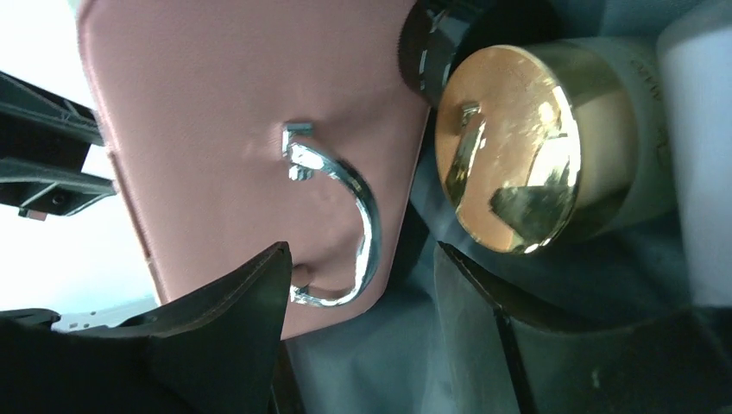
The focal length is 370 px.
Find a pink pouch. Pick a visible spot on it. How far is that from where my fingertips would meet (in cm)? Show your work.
Where the fingertips would meet: pixel (347, 249), depth: about 14.9 cm
Pink pouch: pixel (211, 71), depth: about 11.4 cm
Ahead = object depth - fingertip depth = 11.4 - 14.9 = -3.5 cm
Right of the fingertips: about -4.1 cm
Down from the fingertips: about -5.9 cm
Straight-line distance = sqrt(ahead^2 + right^2 + down^2) = sqrt((-3.5)^2 + (-4.1)^2 + (-5.9)^2) = 8.0 cm
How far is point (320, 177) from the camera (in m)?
0.154
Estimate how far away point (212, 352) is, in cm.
7.1
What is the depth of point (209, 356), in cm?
7.0
